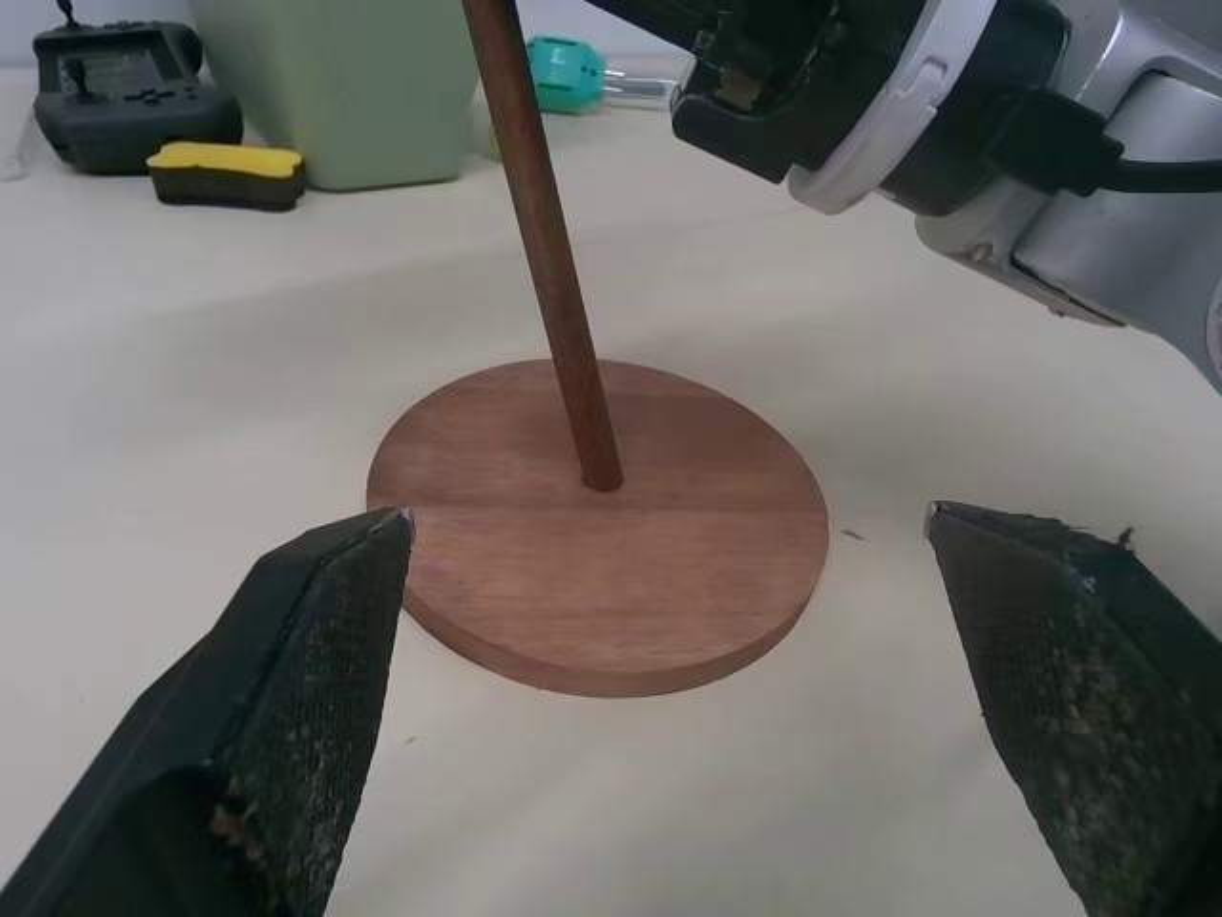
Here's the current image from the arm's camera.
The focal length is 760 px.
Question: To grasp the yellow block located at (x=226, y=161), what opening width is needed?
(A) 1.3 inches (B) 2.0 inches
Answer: (A) 1.3 inches

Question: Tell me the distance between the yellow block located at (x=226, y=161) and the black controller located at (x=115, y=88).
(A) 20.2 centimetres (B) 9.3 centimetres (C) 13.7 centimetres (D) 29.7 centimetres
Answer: (B) 9.3 centimetres

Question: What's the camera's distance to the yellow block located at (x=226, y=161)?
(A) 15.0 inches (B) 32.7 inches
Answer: (A) 15.0 inches

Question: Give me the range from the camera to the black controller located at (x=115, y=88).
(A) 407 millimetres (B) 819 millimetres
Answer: (A) 407 millimetres

